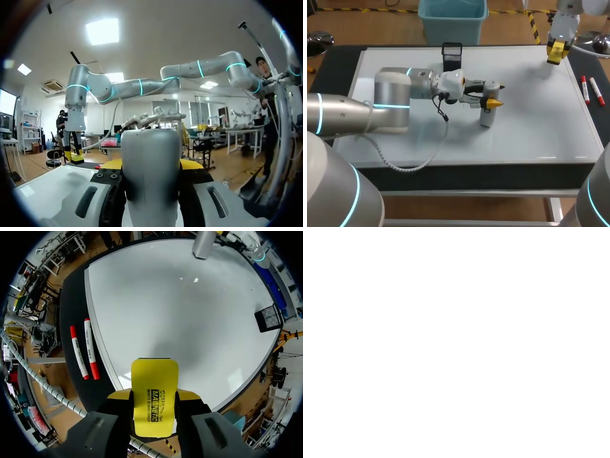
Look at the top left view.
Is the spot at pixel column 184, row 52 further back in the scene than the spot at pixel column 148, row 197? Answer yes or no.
Yes
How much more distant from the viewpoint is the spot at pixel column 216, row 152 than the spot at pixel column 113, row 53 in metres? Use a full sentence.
Measured from the camera, the spot at pixel column 216, row 152 sits behind the spot at pixel column 113, row 53 by 0.94 m.
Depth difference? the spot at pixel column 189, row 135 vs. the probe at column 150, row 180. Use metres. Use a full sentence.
Behind the probe at column 150, row 180, at a greater camera distance, sits the spot at pixel column 189, row 135, by 2.16 m.
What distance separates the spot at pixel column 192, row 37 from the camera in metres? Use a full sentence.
From where the picture was taken, the spot at pixel column 192, row 37 is about 1.43 m away.
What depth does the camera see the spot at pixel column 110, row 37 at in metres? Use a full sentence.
Looking through the camera, the spot at pixel column 110, row 37 is about 1.30 m away.
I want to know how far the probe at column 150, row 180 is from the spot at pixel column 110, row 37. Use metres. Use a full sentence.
The Euclidean distance from the probe at column 150, row 180 to the spot at pixel column 110, row 37 measures 2.12 m.
